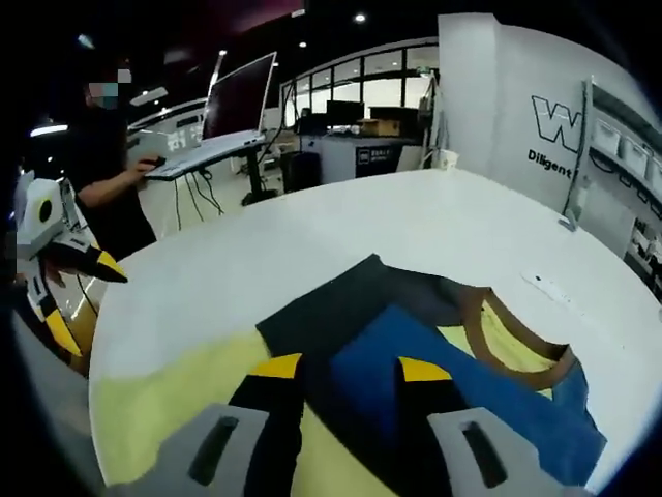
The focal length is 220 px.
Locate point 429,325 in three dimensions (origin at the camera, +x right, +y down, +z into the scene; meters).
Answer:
(0.079, 0.060, 0.173)

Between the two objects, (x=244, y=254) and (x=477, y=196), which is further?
(x=477, y=196)

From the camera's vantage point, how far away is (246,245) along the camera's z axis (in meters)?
0.303

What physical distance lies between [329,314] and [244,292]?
103 mm

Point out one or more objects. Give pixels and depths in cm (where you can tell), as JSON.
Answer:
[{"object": "monitor", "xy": [240, 98]}, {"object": "garment", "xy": [414, 342], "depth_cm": 16.0}]

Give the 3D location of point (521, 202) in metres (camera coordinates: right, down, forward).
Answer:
(0.601, -0.178, 0.519)

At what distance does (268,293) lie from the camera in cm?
22.4

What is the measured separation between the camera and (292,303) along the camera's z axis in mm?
198

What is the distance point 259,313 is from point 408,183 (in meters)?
0.507

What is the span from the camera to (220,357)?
148mm

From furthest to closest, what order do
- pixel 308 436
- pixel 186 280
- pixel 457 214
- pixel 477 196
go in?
pixel 477 196, pixel 457 214, pixel 186 280, pixel 308 436

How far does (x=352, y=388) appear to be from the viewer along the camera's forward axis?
0.133 metres

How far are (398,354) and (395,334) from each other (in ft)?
0.062

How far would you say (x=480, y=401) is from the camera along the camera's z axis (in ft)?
0.360

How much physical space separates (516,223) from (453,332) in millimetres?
404

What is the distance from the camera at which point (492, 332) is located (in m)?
0.160

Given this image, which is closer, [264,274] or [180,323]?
[180,323]

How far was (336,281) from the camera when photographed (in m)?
0.223
